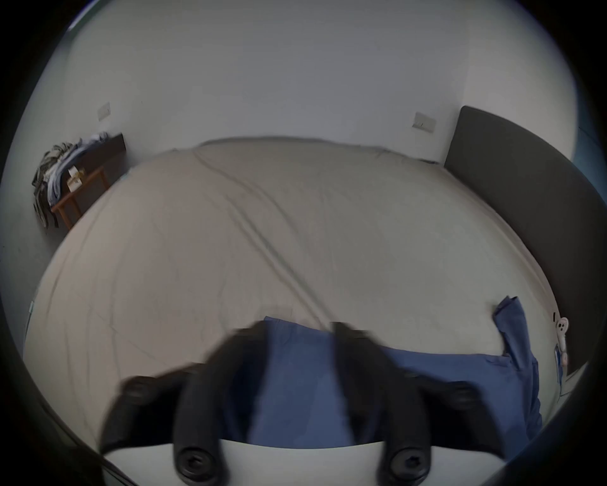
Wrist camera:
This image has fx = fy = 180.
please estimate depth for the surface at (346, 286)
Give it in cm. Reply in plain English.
The camera sees the surface at (346, 286) at a depth of 26.1 cm.
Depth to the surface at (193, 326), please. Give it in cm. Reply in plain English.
Relative to the camera, the surface at (193, 326) sits at a depth of 19.7 cm.
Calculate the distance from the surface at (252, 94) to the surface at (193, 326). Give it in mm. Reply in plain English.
The real-world distance between the surface at (252, 94) and the surface at (193, 326) is approximately 1022 mm.
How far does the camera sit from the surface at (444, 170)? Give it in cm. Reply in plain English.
In this image, the depth of the surface at (444, 170) is roughly 85.6 cm.
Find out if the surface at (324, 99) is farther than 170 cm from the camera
no
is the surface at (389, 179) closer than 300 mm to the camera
no
